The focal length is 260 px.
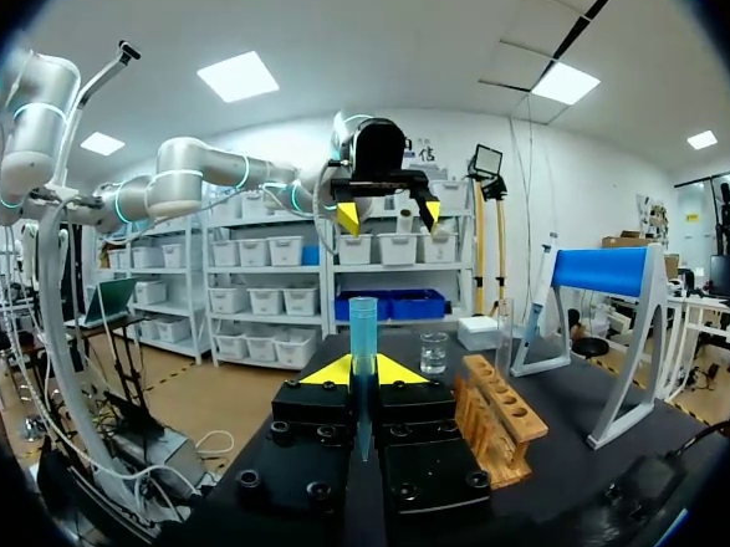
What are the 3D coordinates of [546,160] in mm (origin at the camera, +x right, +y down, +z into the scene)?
(2135, -1296, 2327)

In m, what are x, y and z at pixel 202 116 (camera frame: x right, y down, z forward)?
(-1.860, -1.762, 2.154)

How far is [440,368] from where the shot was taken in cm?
55.3

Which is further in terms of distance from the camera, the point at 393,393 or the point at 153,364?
the point at 153,364

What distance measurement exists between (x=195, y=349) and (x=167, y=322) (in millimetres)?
578

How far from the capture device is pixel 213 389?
1.70 m

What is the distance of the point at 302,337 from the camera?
2232 millimetres

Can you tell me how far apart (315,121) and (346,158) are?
103.63 inches

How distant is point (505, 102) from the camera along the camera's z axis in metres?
2.05

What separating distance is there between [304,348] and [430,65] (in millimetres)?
2656

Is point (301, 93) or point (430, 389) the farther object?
point (301, 93)

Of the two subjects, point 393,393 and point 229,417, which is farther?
point 229,417

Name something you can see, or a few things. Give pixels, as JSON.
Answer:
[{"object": "clear test tube", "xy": [504, 332]}]

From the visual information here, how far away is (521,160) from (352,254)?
2155 millimetres

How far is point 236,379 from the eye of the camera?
1.95 m

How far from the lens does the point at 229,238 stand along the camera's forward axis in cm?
257.0

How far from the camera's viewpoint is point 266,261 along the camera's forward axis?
6.871 ft

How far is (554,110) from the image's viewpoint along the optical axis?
6.313 ft
